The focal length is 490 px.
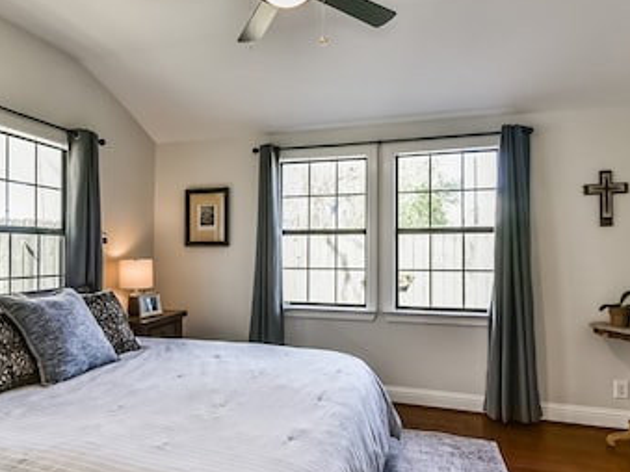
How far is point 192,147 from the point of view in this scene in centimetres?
470

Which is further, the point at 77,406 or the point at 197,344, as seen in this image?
the point at 197,344

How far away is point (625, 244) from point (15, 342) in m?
4.13

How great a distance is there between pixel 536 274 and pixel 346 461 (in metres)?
2.90

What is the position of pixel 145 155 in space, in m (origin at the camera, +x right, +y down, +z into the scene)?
(-1.67, -0.78, 4.60)

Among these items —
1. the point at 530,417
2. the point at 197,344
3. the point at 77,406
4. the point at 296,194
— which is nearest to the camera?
the point at 77,406

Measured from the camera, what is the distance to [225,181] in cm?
462

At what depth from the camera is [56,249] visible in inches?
136

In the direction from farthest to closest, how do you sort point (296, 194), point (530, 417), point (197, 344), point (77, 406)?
point (296, 194)
point (530, 417)
point (197, 344)
point (77, 406)

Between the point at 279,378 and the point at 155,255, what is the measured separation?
2.81 m

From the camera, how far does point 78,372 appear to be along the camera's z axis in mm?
2284

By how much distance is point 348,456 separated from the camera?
5.53 feet

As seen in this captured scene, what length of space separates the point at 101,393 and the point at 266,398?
747 mm

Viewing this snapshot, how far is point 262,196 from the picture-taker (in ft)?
14.3

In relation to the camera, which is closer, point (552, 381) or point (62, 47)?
point (62, 47)

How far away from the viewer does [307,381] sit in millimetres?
2349

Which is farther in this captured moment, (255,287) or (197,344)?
(255,287)

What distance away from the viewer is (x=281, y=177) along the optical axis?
454 cm

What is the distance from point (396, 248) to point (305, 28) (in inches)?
77.0

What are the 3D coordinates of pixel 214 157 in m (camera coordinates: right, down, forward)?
(-1.00, -0.76, 4.64)

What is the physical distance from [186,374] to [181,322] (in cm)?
200

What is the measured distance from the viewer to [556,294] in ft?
13.2

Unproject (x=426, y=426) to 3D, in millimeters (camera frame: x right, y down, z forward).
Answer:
(793, 1418, 3719)
